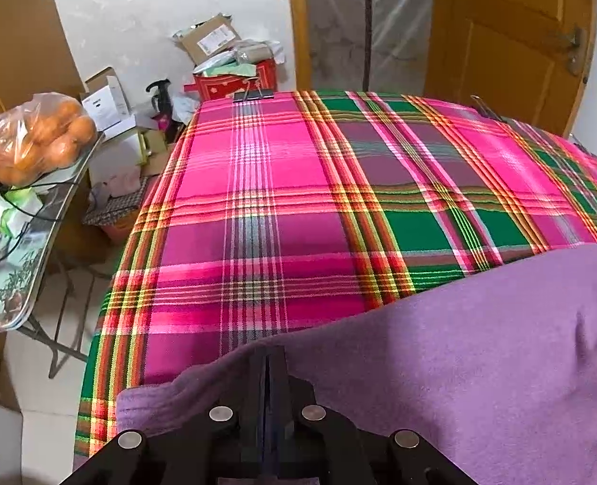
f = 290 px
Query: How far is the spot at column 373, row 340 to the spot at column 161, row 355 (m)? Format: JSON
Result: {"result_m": 0.101}
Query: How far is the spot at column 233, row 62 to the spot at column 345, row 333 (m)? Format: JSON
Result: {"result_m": 1.056}
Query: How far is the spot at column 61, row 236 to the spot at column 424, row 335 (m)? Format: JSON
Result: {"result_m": 1.090}
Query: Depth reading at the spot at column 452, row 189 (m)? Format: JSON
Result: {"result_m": 0.209}
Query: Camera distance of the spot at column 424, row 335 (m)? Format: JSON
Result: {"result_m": 0.120}
